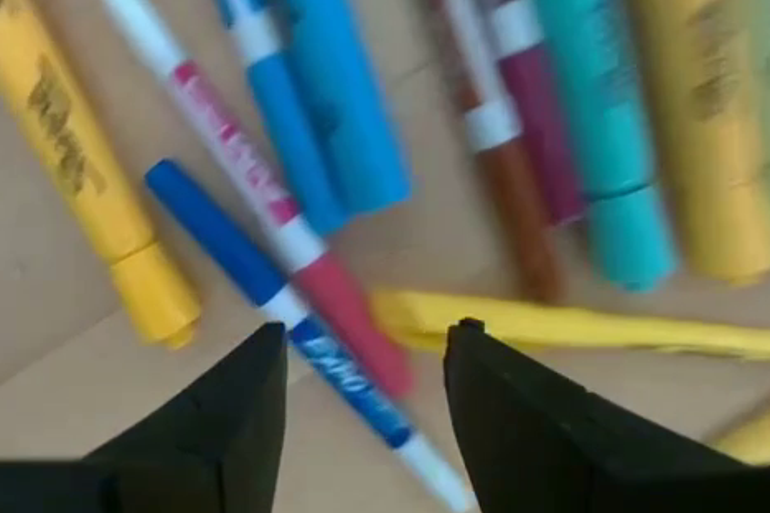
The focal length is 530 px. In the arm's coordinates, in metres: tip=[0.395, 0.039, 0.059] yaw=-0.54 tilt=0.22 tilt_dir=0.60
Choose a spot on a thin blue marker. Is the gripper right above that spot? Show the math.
Thin blue marker: at (211, 235)
Where the gripper would land: (331, 300)
Gap right in the picture ≈ -0.035 m
Gap up in the picture ≈ 0.019 m
Picture right, in the arm's axes = (cos(yaw), sin(yaw)) = (cos(-0.54), sin(-0.54)) = (0.858, -0.514)
Picture up, in the arm's axes = (-sin(yaw), cos(yaw)) = (0.514, 0.858)
Move = gap right × picture right + gap up × picture up = -0.035 × (0.858, -0.514) + 0.019 × (0.514, 0.858) = (-0.020, 0.034) m
Goal = tip + move = (0.395, 0.039) + (-0.020, 0.034) = (0.375, 0.073) m
Length of the move = √((-0.020)² + 0.034²) = 0.039 m
Lined up (within 0.02 m)? 0.039 ≥ 0.02, so no
